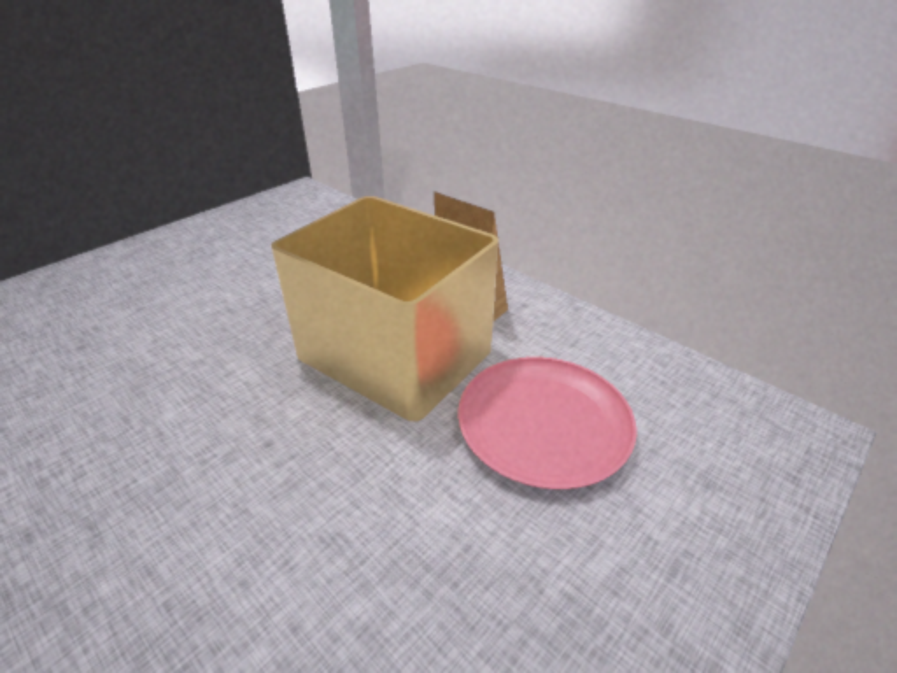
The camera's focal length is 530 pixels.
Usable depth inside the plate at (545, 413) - 14 millimeters
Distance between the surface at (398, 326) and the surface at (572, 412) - 222 millimeters
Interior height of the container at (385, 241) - 151 millimeters
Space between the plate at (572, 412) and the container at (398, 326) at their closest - 19 millimeters
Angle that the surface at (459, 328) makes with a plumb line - 0°
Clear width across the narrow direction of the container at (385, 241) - 153 millimeters
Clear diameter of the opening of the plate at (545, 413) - 180 millimeters
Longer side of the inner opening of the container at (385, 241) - 190 millimeters
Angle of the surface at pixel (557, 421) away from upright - 90°
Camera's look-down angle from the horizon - 39°
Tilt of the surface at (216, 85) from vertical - 0°
